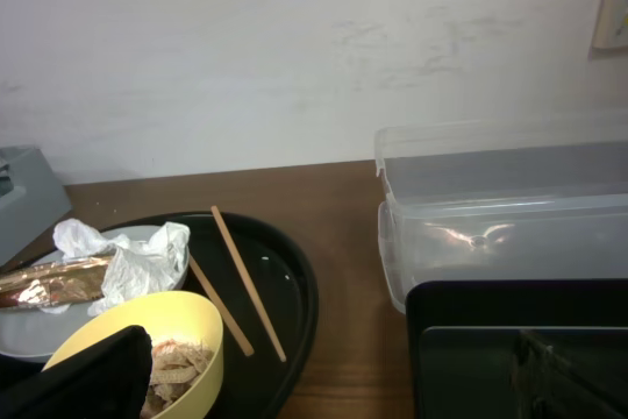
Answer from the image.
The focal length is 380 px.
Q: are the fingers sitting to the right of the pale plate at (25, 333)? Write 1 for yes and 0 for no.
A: 1
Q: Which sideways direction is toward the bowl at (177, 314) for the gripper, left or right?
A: Left.
